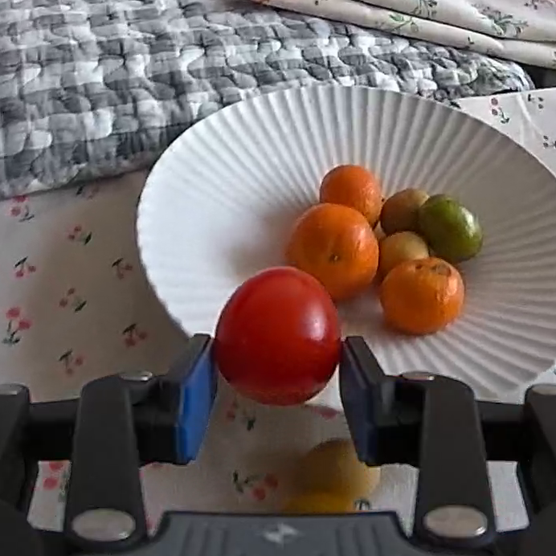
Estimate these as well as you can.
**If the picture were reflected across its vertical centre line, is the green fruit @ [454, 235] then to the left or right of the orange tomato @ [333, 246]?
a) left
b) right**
a)

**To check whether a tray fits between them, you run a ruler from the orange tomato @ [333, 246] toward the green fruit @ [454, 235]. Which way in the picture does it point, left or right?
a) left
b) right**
b)

